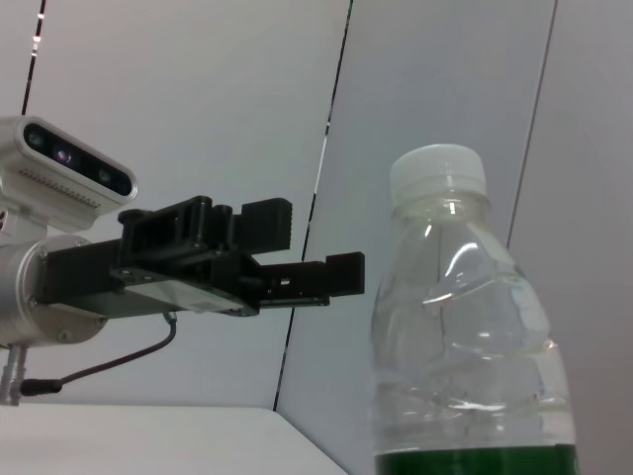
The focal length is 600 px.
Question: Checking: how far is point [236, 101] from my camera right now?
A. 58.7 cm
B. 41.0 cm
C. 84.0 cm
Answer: C. 84.0 cm

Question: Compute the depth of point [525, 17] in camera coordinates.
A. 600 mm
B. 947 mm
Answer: A. 600 mm

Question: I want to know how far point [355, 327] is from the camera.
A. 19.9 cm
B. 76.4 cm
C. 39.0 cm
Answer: B. 76.4 cm

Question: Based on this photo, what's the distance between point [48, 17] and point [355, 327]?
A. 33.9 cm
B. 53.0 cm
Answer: B. 53.0 cm

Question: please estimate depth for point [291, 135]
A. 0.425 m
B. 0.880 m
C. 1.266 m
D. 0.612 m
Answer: B. 0.880 m

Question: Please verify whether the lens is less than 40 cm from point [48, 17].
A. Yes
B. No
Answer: B. No

